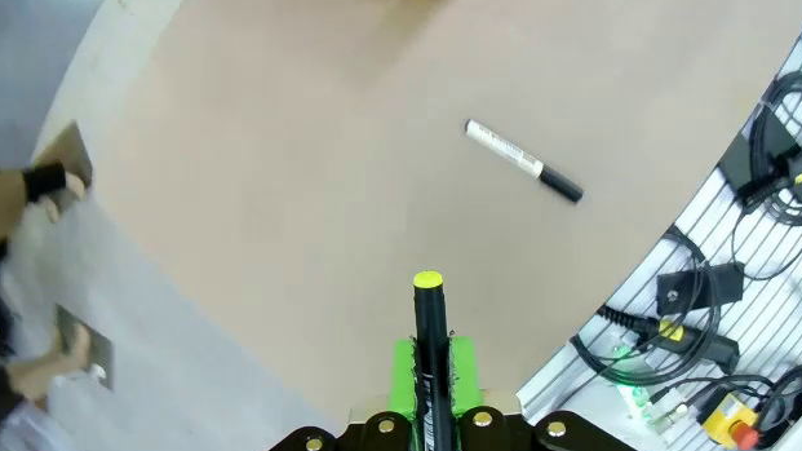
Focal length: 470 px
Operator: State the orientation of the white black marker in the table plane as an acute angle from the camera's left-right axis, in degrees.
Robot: approximately 30°
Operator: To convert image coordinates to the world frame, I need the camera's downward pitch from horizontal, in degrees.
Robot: approximately 76°
